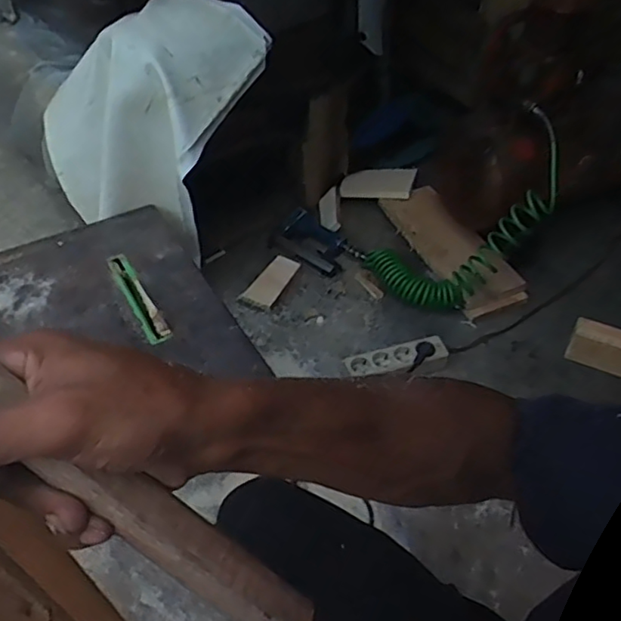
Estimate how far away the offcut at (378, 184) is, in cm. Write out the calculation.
Opposite edges: (340, 183), (413, 183)
Physical span ≈ 17.7 cm
Span in the image = 413 - 340 = 73 px
Focal length ≈ 600 px
Distance from the camera = focal length · physical span / span in the image = 600 · 17.7 / 73 = 145.5 cm
